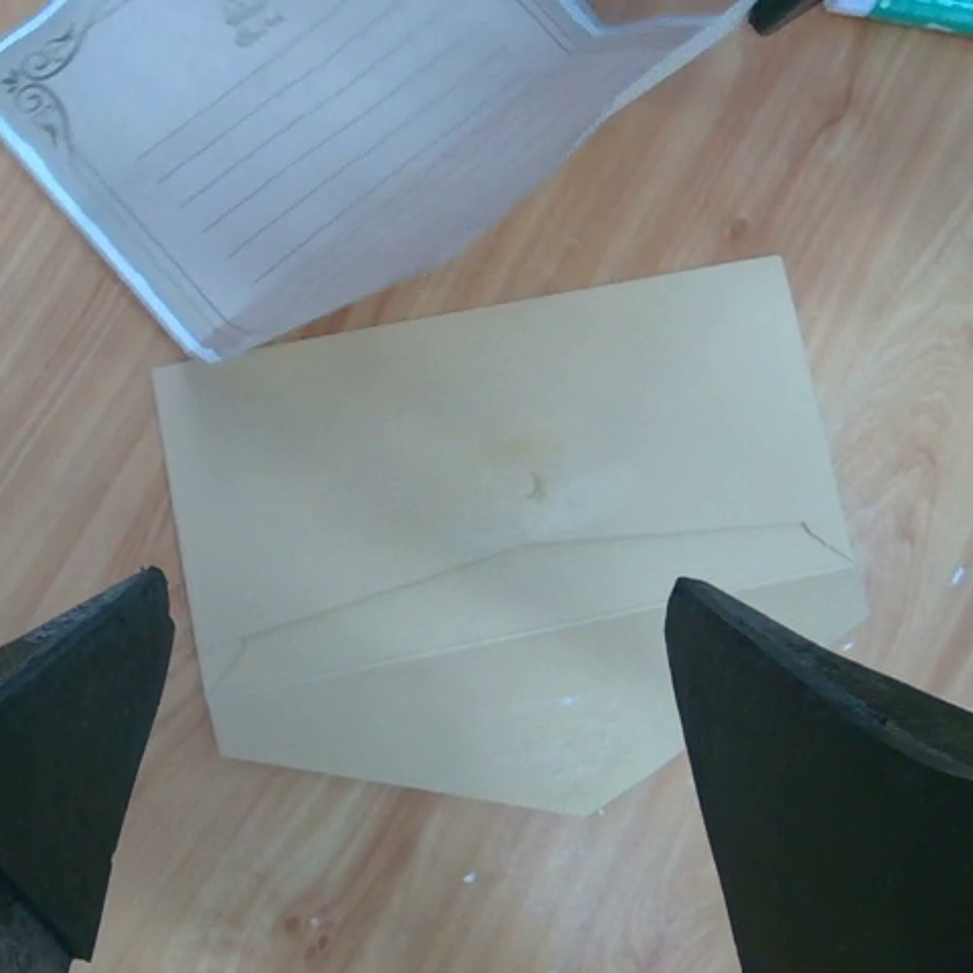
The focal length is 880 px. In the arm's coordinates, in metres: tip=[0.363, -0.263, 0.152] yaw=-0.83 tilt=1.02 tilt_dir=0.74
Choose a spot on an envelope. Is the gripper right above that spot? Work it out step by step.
Envelope: at (461, 477)
Where the gripper would land: (414, 602)
Offset right in the image ≈ 0.015 m
Offset up in the image ≈ 0.042 m
Image right, in the arm's axes = (cos(yaw), sin(yaw)) = (cos(-0.83), sin(-0.83)) = (0.675, -0.738)
Image up, in the arm's axes = (-sin(yaw), cos(yaw)) = (0.738, 0.675)
Move = offset right × image right + offset up × image up = 0.015 × (0.675, -0.738) + 0.042 × (0.738, 0.675) = (0.041, 0.017) m
Goal = tip + move = (0.363, -0.263) + (0.041, 0.017) = (0.404, -0.246) m
Distance to move = √(0.041² + 0.017²) = 0.044 m
Lined up (within 0.02 m)? 0.044 ≥ 0.02, so no
